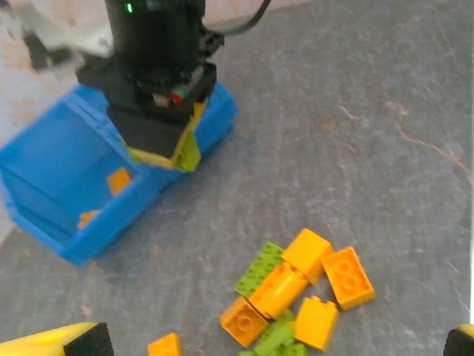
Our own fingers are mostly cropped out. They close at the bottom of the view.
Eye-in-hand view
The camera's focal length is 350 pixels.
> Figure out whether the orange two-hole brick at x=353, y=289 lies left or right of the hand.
right
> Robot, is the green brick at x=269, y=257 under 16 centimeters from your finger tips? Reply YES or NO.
NO
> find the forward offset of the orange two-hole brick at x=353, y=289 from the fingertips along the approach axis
17.8 centimeters
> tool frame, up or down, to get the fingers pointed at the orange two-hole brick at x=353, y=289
down
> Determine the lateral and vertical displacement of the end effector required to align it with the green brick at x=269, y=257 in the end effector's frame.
0.9 centimeters left, then 13.2 centimeters down
